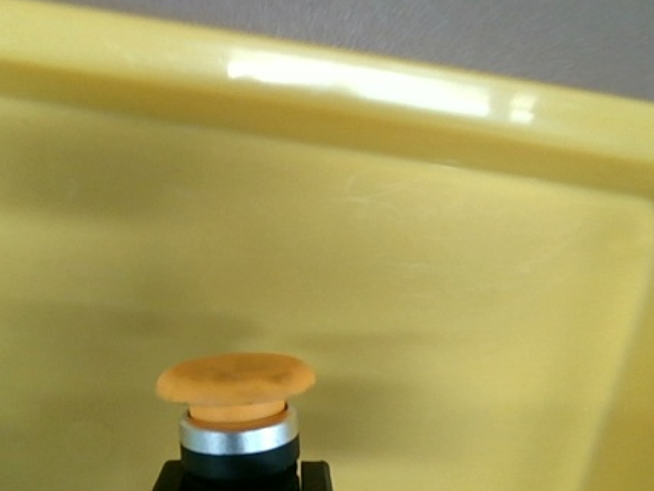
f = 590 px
Tell me the distance between the camera and the surface at (150, 45). 5.7 inches.
What's the z-distance of the orange-yellow cap at (236, 401) from the camera? 5.1 inches.
How much larger is the depth of the surface at (35, 488) than that of the surface at (425, 104)? 1.6 inches.
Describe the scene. The camera looks down into a smooth yellow tray or bin that appears empty, with light reflecting off its rim. At the bottom of the view is a black tool tip with a silver ring and a round orange rubbery cup. A plain grey surface shows beyond the rim.
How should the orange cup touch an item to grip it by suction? Press it flat against a smooth surface.
